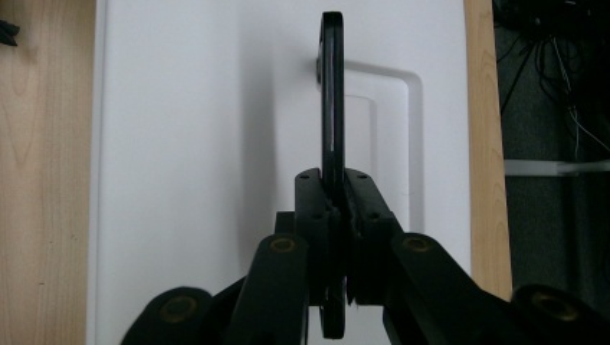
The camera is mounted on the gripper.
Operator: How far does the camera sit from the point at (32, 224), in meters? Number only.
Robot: 0.216
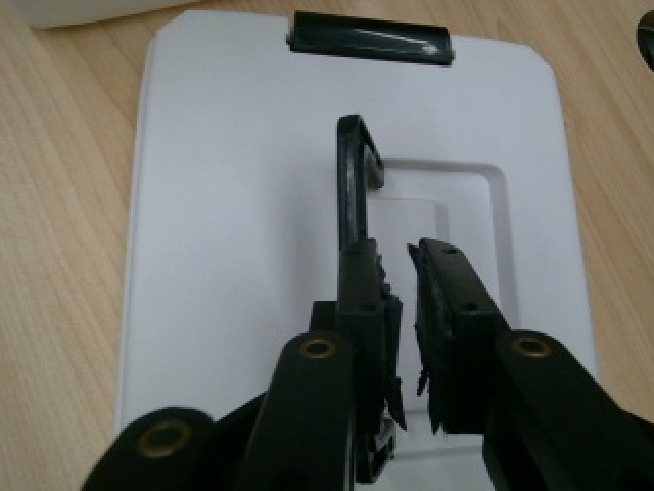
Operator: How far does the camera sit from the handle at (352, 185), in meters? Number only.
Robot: 0.117
